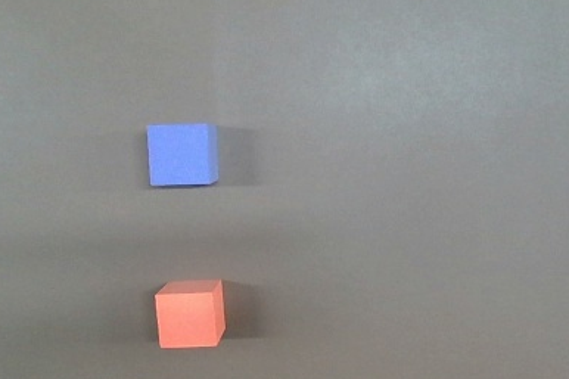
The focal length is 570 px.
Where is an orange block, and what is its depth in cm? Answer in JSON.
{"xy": [190, 310], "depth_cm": 60.2}
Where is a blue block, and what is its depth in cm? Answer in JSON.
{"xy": [184, 151], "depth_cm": 56.7}
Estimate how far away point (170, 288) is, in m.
0.631
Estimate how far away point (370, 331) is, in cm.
66.9
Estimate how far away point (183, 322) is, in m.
0.605
